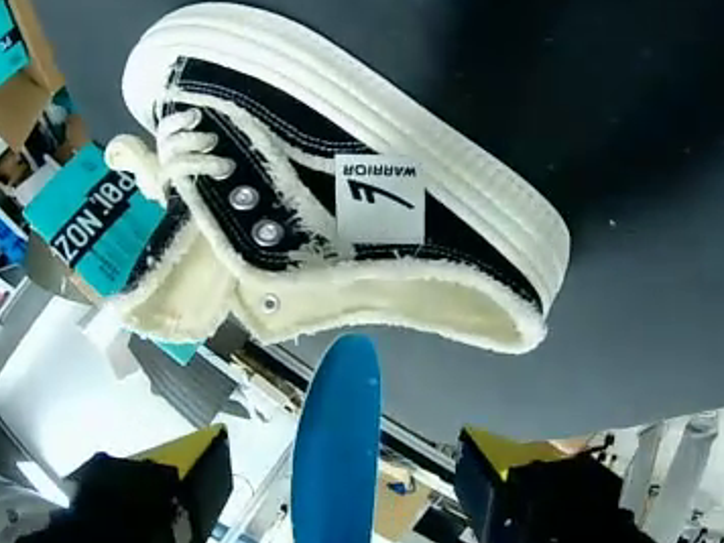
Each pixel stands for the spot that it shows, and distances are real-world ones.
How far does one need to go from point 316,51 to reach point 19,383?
12.868 feet

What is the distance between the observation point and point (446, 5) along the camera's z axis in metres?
0.127

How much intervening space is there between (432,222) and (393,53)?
7.1 centimetres

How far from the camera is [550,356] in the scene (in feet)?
0.899

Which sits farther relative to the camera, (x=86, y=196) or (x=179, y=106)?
(x=86, y=196)

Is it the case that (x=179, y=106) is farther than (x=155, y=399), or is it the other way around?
(x=155, y=399)

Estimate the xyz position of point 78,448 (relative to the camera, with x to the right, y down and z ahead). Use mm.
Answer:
(-2223, 1420, 2632)

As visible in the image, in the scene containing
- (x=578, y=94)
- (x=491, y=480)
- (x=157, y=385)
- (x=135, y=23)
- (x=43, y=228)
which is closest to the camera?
(x=491, y=480)

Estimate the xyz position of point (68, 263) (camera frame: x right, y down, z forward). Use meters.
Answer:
(-0.349, -0.009, 0.423)

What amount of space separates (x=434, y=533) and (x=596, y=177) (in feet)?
10.371

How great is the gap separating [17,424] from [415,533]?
3.306 m

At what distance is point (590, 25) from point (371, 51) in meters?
0.091

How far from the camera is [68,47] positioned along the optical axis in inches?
12.17

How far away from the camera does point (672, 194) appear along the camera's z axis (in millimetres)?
130

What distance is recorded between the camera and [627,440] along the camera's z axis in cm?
201.1

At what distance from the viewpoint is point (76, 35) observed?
0.919ft

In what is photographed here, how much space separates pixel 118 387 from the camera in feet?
9.361

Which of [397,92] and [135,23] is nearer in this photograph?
[397,92]

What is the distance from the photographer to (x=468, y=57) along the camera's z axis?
140 millimetres

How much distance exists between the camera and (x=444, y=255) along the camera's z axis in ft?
0.509

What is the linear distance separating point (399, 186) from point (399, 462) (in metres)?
1.415

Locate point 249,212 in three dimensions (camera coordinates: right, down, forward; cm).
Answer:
(-3.9, -2.1, 14.5)

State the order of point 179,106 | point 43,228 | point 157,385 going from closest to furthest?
point 179,106, point 43,228, point 157,385
